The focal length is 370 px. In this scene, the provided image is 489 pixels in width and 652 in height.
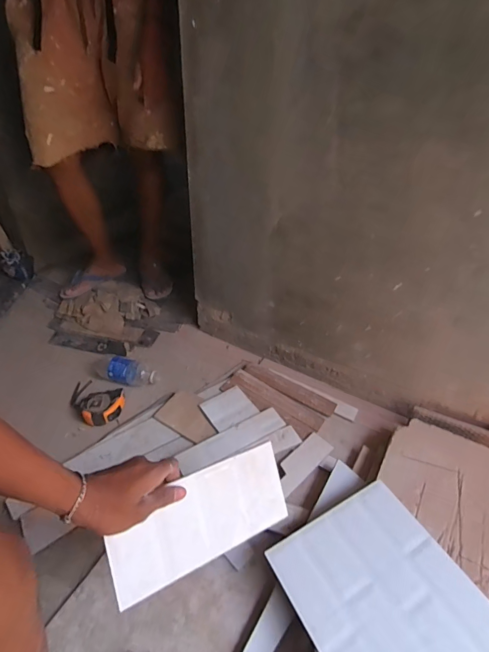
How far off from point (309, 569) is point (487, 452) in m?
0.44

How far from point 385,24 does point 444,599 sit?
2.723 feet

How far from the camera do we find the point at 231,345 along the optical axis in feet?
3.53

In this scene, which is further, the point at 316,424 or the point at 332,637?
the point at 316,424

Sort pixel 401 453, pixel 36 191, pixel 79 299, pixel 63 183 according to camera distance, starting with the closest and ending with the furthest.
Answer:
pixel 401 453 < pixel 63 183 < pixel 79 299 < pixel 36 191

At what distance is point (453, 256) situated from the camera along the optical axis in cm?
64.3

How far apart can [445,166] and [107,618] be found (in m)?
0.88

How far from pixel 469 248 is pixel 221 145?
0.51 metres

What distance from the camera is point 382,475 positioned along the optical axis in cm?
70.0

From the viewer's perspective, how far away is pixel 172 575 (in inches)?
18.13

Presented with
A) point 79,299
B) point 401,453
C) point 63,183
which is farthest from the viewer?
point 79,299

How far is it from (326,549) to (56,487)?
1.419 ft

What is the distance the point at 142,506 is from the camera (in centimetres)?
42.3

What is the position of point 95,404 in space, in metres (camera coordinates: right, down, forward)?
(-0.343, 0.182, 0.855)

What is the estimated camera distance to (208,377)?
972 mm

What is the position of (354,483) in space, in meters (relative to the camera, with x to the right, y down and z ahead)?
(0.210, 0.302, 0.709)

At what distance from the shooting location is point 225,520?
505 mm

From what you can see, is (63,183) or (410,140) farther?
(63,183)

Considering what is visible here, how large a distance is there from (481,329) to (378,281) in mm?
204

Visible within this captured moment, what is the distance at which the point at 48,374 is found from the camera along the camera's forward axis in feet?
3.18

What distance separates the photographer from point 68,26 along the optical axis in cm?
81.8

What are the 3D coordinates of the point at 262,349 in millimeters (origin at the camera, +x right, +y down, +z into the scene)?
(50, 64, 1020)
